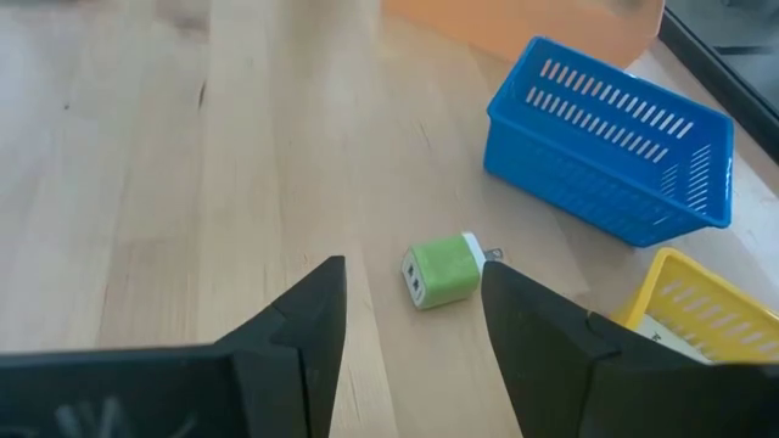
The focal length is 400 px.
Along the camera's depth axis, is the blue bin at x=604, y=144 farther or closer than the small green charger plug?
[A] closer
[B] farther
[B] farther
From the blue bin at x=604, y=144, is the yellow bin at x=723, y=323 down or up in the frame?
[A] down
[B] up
[A] down
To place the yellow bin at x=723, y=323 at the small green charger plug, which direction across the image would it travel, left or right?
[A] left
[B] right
[A] left
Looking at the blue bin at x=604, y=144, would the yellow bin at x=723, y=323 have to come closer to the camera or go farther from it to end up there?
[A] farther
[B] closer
[A] farther
